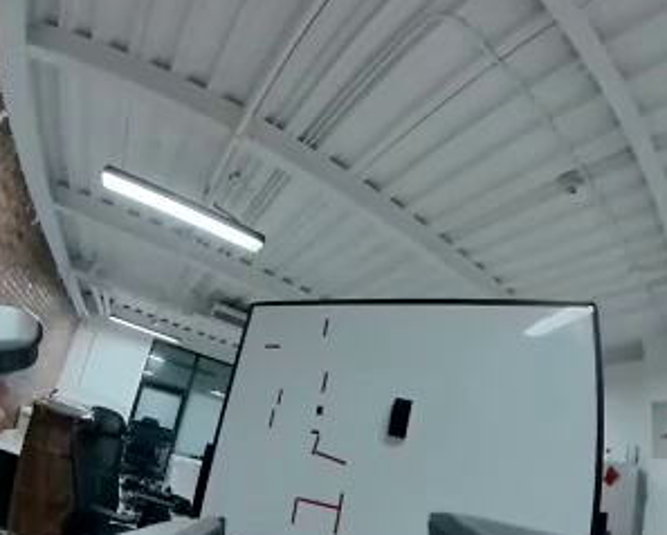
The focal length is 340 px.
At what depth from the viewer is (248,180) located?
2584 millimetres

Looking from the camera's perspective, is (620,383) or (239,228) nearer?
(239,228)

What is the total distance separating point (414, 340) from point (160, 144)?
2.324 metres

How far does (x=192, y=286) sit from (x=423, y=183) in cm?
330.2

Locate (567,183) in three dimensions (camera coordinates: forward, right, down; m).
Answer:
(1.940, 1.443, -0.583)

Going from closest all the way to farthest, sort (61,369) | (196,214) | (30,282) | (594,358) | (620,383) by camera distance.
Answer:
(594,358), (196,214), (30,282), (620,383), (61,369)

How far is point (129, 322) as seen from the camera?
14.094 ft

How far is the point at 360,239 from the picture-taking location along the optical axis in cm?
298.3

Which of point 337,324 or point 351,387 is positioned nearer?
point 351,387

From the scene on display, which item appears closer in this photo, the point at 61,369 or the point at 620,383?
the point at 620,383

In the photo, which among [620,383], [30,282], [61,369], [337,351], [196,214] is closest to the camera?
[337,351]

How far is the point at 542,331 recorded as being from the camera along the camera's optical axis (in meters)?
0.888

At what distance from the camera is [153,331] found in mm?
4394

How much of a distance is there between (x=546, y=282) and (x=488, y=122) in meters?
1.797

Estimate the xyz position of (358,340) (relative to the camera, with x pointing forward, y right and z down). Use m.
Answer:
(1.088, 0.082, 0.236)

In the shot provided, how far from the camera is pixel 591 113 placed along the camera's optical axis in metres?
1.565

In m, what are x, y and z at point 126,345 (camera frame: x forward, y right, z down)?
(4.471, -3.089, 1.040)

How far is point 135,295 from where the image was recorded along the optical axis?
4.143m

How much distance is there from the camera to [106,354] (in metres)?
4.292

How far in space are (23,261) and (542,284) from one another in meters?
4.774

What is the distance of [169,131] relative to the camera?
7.365 ft

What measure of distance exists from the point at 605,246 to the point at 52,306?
5915 millimetres

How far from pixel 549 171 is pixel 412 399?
182.6cm
